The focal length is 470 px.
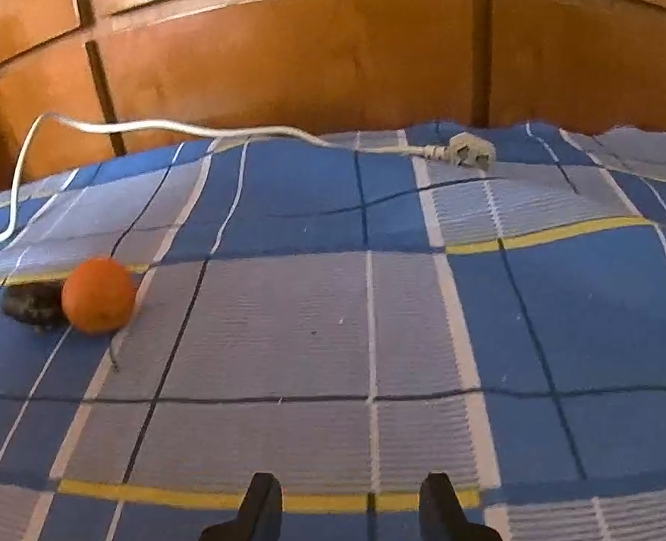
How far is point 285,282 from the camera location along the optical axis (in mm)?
250

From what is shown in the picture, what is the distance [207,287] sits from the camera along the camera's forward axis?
25.3cm

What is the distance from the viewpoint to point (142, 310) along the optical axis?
24.3 centimetres

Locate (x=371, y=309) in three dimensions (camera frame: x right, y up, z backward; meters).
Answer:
(0.018, -0.019, -0.225)

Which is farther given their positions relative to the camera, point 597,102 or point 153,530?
point 597,102

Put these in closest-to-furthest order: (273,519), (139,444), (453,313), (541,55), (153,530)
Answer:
(273,519) → (153,530) → (139,444) → (453,313) → (541,55)

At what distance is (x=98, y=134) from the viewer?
0.467 m

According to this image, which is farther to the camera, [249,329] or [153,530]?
[249,329]

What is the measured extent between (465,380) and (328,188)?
0.587 feet

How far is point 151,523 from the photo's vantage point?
137 mm

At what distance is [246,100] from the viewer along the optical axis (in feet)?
1.471

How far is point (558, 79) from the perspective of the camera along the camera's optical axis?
1.360 feet

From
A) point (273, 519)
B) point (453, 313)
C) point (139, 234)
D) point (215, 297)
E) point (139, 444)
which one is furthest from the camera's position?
point (139, 234)

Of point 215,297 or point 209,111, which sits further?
point 209,111

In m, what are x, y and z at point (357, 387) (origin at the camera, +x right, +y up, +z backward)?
(0.010, -0.047, -0.185)

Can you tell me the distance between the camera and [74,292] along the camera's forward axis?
0.214 metres

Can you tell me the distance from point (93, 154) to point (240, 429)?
439 mm

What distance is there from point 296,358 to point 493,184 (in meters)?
0.163

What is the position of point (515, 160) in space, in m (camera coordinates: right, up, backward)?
(0.152, 0.099, -0.371)

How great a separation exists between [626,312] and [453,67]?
30.9 centimetres

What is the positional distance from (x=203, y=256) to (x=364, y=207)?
0.106 m

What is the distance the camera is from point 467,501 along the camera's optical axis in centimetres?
13.6

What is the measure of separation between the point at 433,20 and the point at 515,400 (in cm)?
37.2
